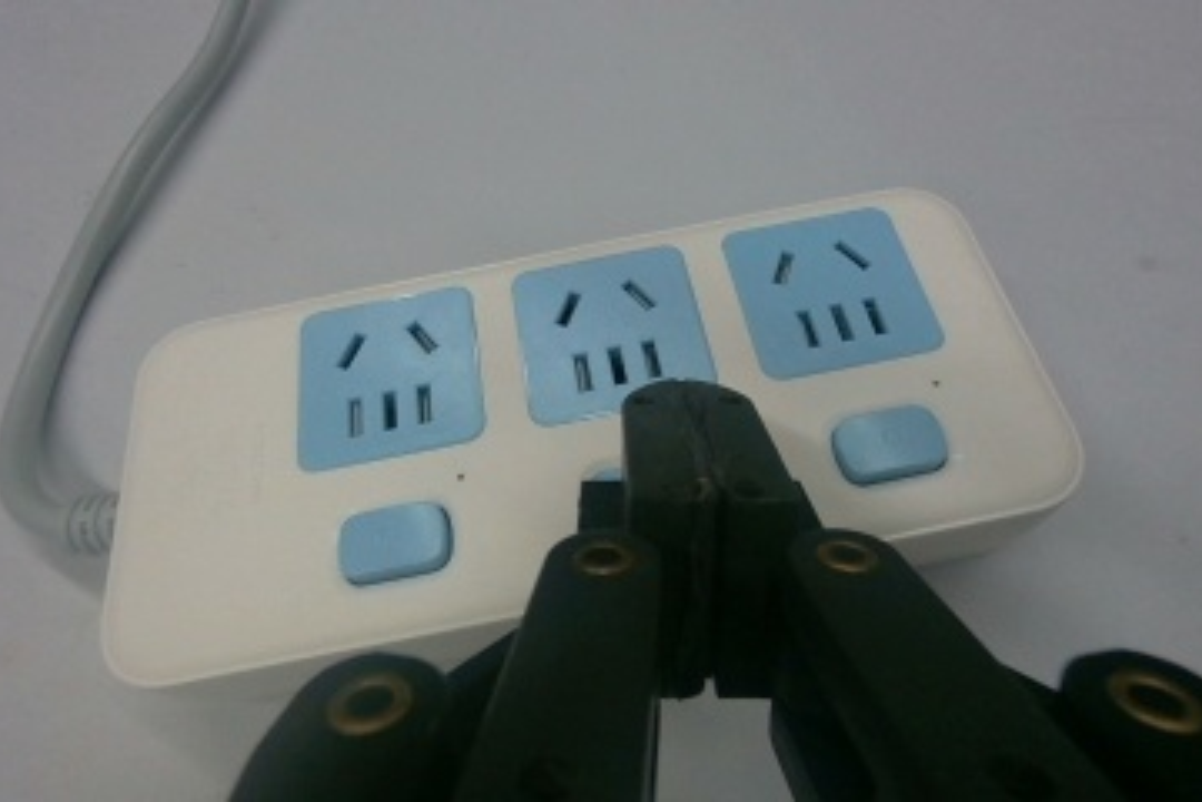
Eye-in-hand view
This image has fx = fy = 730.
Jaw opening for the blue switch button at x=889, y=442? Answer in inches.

0.4 inches

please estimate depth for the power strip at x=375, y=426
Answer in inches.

5.1 inches

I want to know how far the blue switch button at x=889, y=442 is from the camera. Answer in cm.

12.0 centimeters

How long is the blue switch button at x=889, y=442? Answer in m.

0.018 meters

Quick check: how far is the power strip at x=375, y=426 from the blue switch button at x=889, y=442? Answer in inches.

3.5 inches

